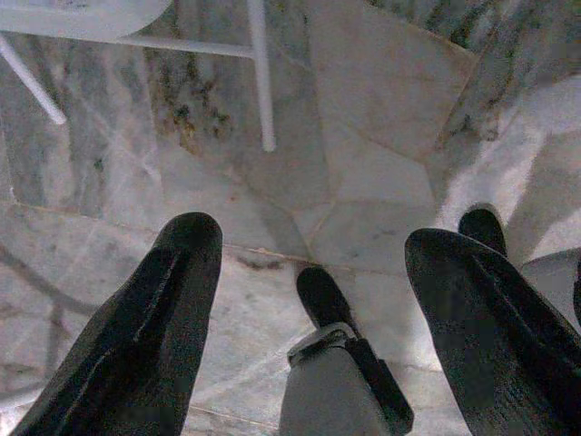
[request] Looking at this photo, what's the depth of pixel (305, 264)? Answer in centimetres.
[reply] 66.1 centimetres
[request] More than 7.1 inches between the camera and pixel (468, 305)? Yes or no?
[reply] No
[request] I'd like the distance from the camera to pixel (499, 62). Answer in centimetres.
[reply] 61.5 centimetres
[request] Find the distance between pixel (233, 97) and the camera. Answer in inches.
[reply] 26.3 inches
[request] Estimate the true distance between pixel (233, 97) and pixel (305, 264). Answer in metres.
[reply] 0.329 metres
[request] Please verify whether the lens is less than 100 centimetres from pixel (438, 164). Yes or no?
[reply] Yes
